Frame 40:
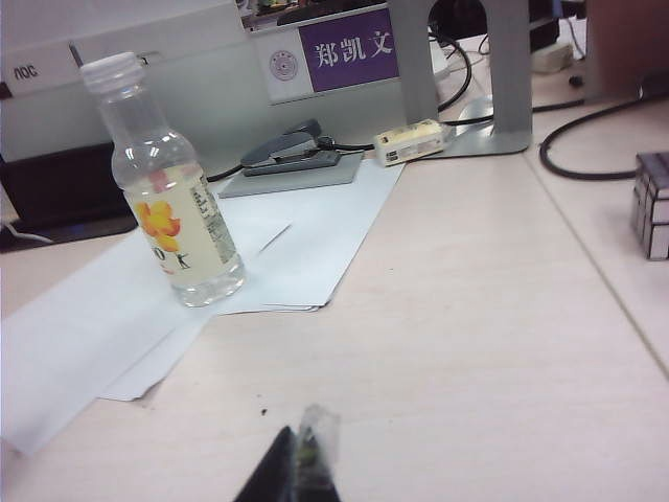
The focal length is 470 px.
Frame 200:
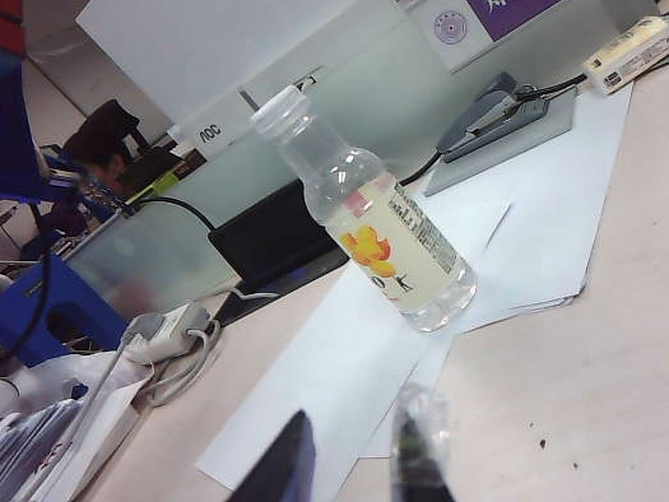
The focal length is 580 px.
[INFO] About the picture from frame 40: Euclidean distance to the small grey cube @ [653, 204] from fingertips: 31.2 cm.
